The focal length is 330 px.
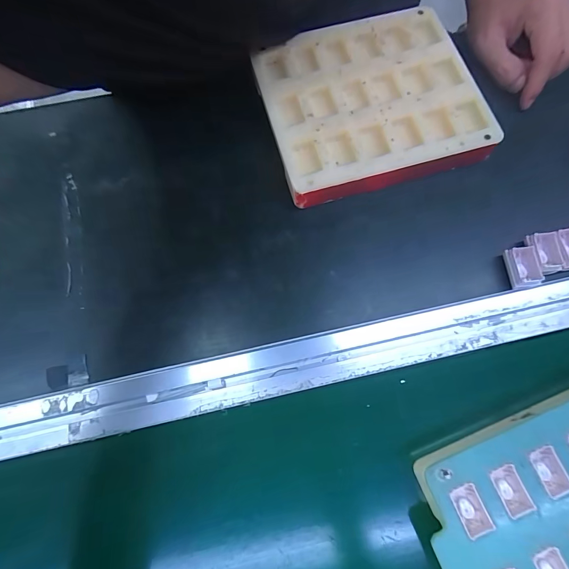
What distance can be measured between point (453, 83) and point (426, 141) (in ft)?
0.274

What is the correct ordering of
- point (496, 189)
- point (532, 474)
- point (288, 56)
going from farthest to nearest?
1. point (288, 56)
2. point (496, 189)
3. point (532, 474)

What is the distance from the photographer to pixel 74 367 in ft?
0.903

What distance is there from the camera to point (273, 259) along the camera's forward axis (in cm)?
29.8

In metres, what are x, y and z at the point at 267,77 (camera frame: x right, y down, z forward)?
(-0.015, -0.202, 0.337)

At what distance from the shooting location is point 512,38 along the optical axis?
31.8 centimetres

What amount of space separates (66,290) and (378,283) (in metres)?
0.270

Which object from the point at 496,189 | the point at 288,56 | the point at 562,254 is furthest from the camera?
the point at 288,56

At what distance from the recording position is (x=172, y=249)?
1.007 ft

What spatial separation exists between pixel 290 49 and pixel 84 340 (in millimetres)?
334

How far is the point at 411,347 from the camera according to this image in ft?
0.860

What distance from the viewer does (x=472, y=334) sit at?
26.2 centimetres

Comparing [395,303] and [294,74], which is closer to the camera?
[395,303]

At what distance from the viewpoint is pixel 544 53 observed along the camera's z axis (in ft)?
0.991

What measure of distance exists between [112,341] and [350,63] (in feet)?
1.123

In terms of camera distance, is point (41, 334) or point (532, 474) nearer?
point (532, 474)

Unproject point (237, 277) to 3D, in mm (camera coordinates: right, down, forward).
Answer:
(-41, -6, 296)

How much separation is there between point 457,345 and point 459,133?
0.191 meters

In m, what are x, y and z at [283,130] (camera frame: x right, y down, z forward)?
(0.001, -0.143, 0.316)

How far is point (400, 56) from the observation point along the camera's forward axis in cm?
32.9

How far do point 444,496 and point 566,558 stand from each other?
86 millimetres

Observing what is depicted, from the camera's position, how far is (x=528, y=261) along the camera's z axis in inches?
10.54
